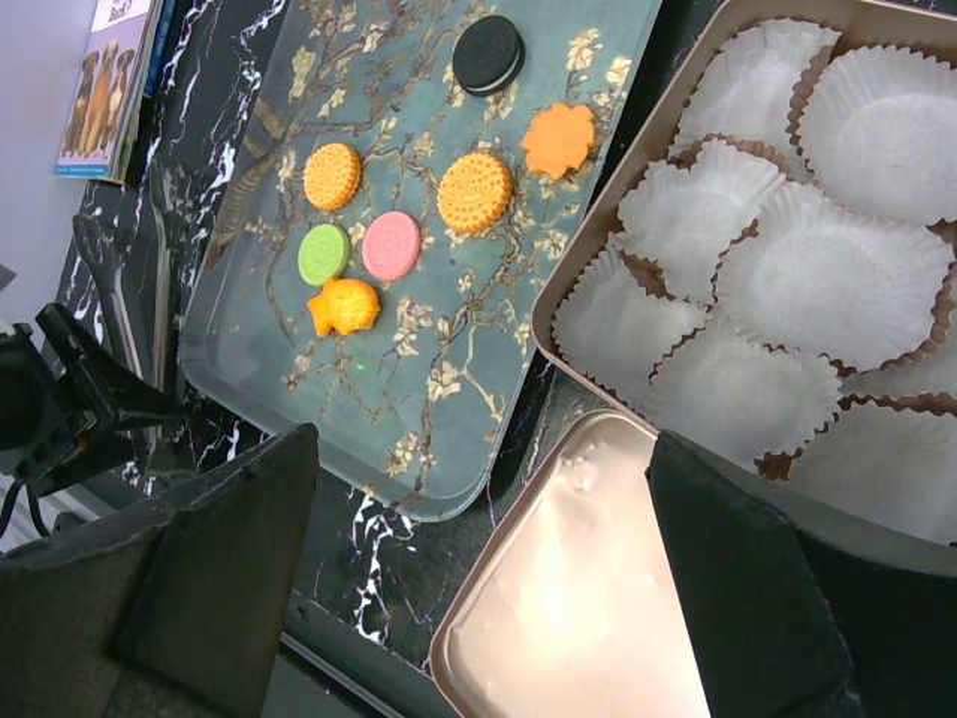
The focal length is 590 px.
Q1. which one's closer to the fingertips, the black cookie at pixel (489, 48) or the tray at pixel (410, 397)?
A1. the tray

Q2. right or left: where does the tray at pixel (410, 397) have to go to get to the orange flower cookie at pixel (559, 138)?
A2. right

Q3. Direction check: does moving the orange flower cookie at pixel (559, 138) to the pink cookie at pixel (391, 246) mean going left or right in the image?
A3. left

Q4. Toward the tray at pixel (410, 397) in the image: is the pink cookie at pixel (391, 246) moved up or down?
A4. down

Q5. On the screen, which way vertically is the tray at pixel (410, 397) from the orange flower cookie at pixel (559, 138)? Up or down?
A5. down

